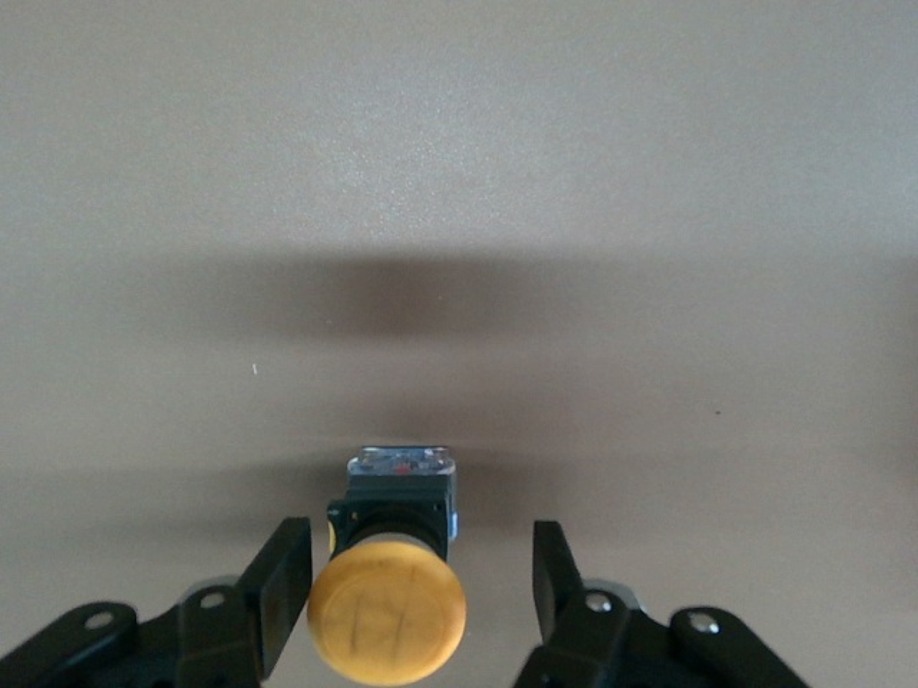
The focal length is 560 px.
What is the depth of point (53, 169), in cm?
17.9
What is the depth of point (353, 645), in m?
0.129
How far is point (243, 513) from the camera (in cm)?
20.5
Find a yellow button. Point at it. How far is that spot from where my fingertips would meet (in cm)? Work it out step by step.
Where the fingertips would meet: at (426, 548), depth ≈ 16.4 cm
Yellow button: at (387, 602), depth ≈ 13.0 cm
Forward = object depth - fingertip depth = 13.0 - 16.4 = -3.4 cm
Right of the fingertips ≈ -0.7 cm
Down from the fingertips ≈ 0.1 cm
Distance = √(forward² + right² + down²) = √((-3.4)² + (-0.7)² + 0.1²) = 3.5 cm
